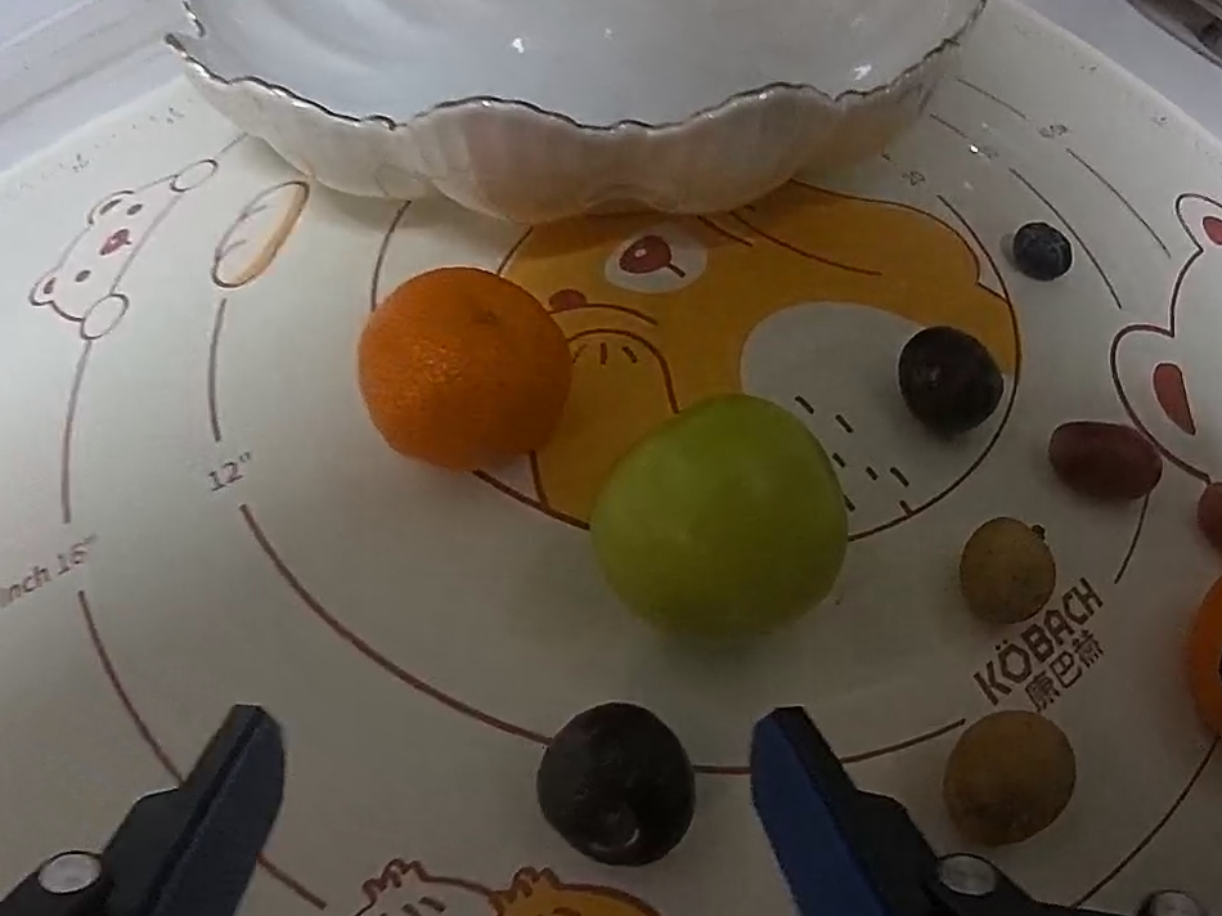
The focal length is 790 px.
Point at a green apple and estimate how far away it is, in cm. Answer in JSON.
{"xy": [718, 516], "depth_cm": 13.0}
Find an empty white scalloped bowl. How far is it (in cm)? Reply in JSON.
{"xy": [589, 12], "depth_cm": 29.8}
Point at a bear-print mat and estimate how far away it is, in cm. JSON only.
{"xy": [10, 436], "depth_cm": 21.2}
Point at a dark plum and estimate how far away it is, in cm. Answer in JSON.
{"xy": [615, 784], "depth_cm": 12.6}
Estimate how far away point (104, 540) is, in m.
0.188
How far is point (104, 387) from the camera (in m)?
0.217
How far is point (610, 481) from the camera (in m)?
0.141
